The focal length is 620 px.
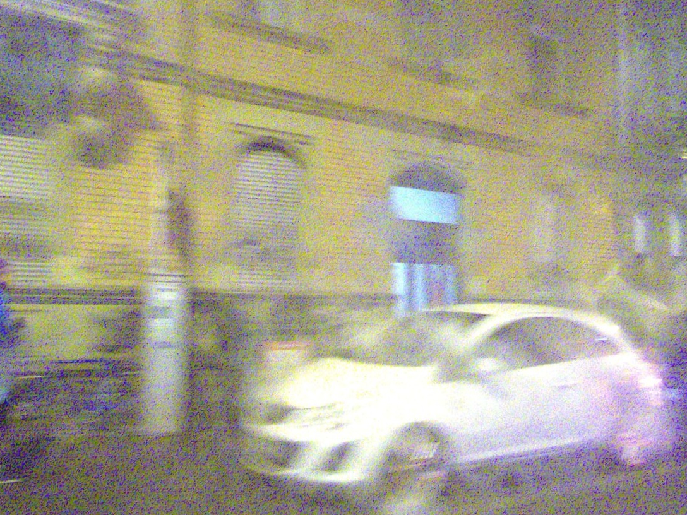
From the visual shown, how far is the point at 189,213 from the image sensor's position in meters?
7.72

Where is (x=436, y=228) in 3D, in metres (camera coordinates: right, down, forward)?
(1.50, -0.45, 10.26)

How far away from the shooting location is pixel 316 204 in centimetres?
876

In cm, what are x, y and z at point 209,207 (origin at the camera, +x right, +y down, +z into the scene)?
(-171, -61, 791)

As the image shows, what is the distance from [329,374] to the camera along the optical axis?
4.72 metres

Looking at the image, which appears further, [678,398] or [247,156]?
[247,156]

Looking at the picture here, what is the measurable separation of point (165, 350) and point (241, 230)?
218 cm

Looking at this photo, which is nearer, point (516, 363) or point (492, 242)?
point (516, 363)

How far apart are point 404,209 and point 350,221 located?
2.77m

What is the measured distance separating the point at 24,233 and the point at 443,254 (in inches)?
246

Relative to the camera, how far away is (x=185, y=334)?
749 centimetres

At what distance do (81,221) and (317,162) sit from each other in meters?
3.33

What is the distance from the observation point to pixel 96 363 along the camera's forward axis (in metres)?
6.79

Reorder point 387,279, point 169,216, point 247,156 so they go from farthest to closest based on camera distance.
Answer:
point 387,279 → point 247,156 → point 169,216

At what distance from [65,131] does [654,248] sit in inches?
460

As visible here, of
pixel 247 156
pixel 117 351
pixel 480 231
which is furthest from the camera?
pixel 480 231

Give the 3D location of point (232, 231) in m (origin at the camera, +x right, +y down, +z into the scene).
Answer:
(-1.49, -0.33, 8.28)

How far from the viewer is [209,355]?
301 inches

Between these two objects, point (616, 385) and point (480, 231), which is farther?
point (480, 231)

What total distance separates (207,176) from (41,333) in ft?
8.84

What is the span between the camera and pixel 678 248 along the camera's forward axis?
14143 mm

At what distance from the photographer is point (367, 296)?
9.07 metres

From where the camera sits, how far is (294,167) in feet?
29.1
